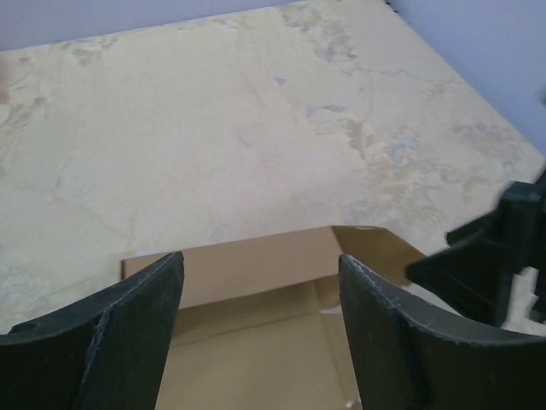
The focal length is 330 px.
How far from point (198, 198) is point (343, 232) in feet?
0.590

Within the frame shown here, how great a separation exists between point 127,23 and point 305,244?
455mm

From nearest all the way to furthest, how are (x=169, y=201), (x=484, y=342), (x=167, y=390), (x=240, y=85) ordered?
(x=484, y=342), (x=167, y=390), (x=169, y=201), (x=240, y=85)

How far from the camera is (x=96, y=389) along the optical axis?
76 mm

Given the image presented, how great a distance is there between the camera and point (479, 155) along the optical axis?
1.690 ft

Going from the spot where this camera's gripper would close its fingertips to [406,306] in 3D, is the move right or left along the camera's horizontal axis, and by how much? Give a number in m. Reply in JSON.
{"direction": "right", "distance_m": 0.042}

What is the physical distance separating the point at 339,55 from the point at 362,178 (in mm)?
256

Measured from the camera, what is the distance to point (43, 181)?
36.7cm

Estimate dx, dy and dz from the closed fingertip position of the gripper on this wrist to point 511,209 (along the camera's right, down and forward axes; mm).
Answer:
(139, -23, 37)

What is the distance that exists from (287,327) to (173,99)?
1.093ft

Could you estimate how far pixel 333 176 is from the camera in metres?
0.444

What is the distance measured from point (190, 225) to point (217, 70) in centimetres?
25.9

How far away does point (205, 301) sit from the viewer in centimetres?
23.8

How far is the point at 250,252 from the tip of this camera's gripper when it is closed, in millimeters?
126

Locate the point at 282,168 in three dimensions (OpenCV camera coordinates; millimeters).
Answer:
(6, -51, 435)

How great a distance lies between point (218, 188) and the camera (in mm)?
404

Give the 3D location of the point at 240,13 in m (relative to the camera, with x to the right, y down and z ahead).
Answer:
(-0.067, -0.341, 0.578)

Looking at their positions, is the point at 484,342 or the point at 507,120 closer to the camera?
the point at 484,342

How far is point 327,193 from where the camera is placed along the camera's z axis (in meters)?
0.429

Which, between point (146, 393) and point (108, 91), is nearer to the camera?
point (146, 393)

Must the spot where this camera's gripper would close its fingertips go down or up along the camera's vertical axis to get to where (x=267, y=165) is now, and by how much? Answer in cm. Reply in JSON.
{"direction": "up", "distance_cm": 7.9}

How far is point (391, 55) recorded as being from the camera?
600mm

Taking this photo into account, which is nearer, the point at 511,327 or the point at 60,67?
the point at 511,327

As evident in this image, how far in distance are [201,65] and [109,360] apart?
0.494m

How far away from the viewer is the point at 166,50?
1.644 feet

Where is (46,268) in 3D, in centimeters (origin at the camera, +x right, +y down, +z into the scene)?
(-22.9, 6.0, 32.5)

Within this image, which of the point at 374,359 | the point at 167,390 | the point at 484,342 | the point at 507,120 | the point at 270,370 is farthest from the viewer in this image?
the point at 507,120
